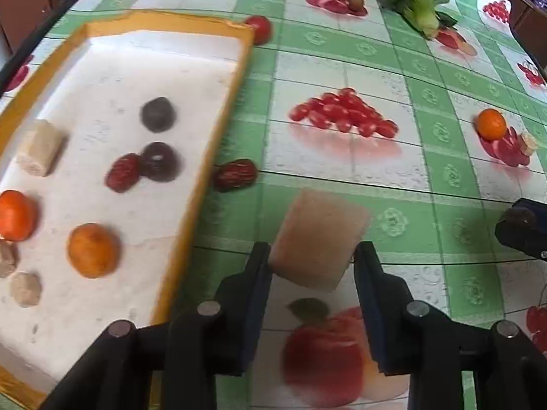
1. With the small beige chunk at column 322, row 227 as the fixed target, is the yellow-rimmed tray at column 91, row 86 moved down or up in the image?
down
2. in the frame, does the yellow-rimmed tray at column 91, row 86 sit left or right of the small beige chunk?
left
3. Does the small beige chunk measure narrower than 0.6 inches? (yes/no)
no
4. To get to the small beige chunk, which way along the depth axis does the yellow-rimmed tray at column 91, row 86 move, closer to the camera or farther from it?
closer
